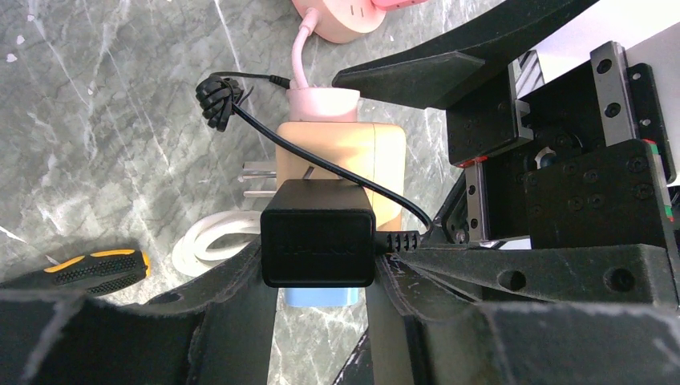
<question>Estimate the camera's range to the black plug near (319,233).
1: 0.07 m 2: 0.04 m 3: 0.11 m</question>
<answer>3: 0.11 m</answer>
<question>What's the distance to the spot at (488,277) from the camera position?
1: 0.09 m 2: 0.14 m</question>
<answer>2: 0.14 m</answer>
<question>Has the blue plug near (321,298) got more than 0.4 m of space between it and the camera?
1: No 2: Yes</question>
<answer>1: No</answer>
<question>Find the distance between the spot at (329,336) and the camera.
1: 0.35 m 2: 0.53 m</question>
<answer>1: 0.35 m</answer>
